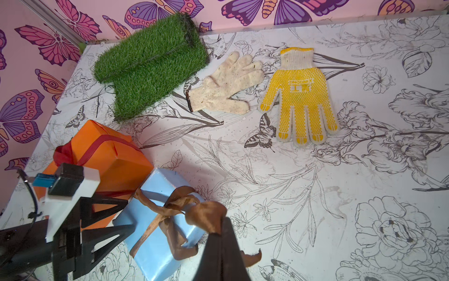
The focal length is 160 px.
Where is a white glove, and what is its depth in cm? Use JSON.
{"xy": [239, 74], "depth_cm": 40.8}
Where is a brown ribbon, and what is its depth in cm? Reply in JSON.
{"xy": [211, 216], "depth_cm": 9.1}
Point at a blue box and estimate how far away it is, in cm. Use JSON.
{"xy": [156, 262], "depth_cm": 25.8}
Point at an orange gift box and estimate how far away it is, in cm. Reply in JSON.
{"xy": [124, 167], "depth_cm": 32.9}
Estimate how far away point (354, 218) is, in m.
0.275
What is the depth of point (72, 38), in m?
0.668
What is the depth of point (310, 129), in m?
0.334
